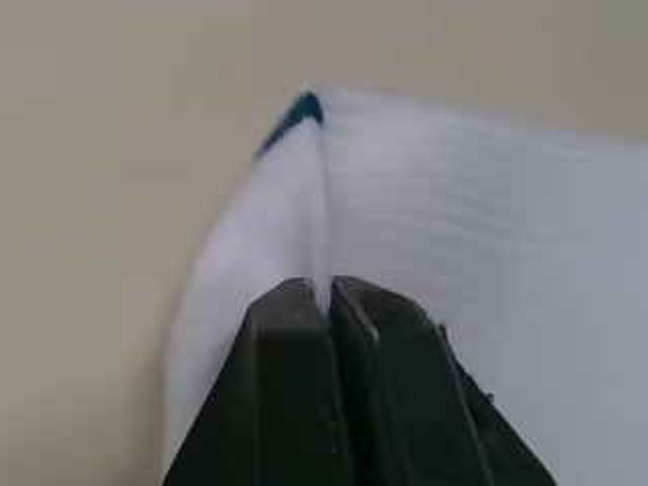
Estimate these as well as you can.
- Please tell me the depth of the spot at [183, 375] as seen from the camera. No need to be exact.
- Maybe 11 cm.
- Can you tell if the small blue mark shows at [298, 116] is more than 20 cm away from the camera? Answer yes or no.
- no
- please estimate depth for the spot at [414, 211]
No need to be exact.
- It's roughly 12 cm from the lens.
- depth of the spot at [466, 282]
No need to be exact.
- It's roughly 12 cm from the lens.
- Tell me how far into the scene the spot at [266, 460] sits, measured from the camera. No need to be exact.
- Roughly 6 cm from the viewpoint.
